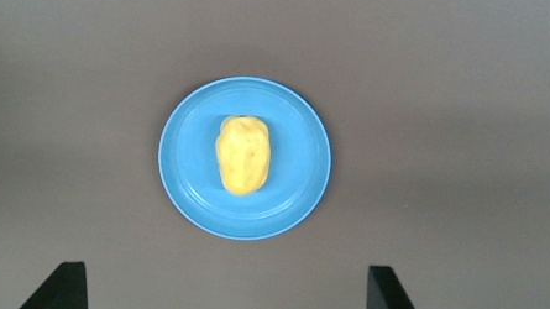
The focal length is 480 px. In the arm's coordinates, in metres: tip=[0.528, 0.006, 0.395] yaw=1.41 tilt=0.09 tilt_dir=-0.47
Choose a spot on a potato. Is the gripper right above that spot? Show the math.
Potato: at (244, 155)
Where the gripper would land: (258, 85)
Offset right in the image ~ -0.016 m
Offset up in the image ~ -0.067 m
Image right, in the arm's axes = (cos(yaw), sin(yaw)) = (cos(1.41), sin(1.41)) = (0.160, 0.987)
Image up, in the arm's axes = (-sin(yaw), cos(yaw)) = (-0.987, 0.160)
Move = offset right * image right + offset up * image up = -0.016 * (0.160, 0.987) + (-0.067) * (-0.987, 0.160) = (0.064, -0.027) m
Goal = tip + move = (0.528, 0.006) + (0.064, -0.027) = (0.592, -0.021) m
Length of the move = sqrt(0.064**2 + (-0.027)**2) = 0.069 m
Lined up (within 0.02 m)? 0.069 >= 0.02, so no
